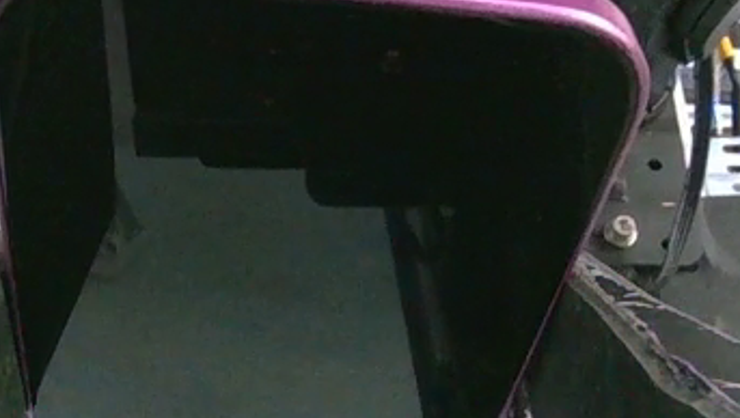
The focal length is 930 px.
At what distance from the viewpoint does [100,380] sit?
0.127 metres

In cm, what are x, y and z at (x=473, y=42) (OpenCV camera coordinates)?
(1.0, -1.7, 9.4)

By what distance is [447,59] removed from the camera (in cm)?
9.5

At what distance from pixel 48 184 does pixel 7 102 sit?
0.012 meters

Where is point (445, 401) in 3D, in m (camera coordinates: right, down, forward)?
(0.010, 0.027, 0.134)

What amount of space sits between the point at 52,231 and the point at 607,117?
65 mm

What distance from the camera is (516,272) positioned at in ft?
0.383

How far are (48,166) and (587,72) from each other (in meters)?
0.060

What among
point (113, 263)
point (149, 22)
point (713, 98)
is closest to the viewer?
point (149, 22)

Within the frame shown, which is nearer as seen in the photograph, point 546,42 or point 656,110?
point 546,42

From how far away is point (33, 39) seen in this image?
0.090 m

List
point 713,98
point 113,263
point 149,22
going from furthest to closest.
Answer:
point 713,98, point 113,263, point 149,22

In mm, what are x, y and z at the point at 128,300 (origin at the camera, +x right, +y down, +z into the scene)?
(-31, 11, 117)

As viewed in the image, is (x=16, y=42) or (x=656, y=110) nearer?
(x=16, y=42)

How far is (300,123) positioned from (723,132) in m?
0.390

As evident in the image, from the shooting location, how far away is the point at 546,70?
0.097 m

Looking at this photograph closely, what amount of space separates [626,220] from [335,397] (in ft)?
0.986

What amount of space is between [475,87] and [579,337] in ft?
0.117

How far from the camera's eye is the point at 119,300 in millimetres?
117

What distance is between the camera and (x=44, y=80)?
9.4 cm

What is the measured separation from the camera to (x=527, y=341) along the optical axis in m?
0.126

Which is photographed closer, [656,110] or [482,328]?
[482,328]

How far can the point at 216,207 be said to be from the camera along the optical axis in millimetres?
107
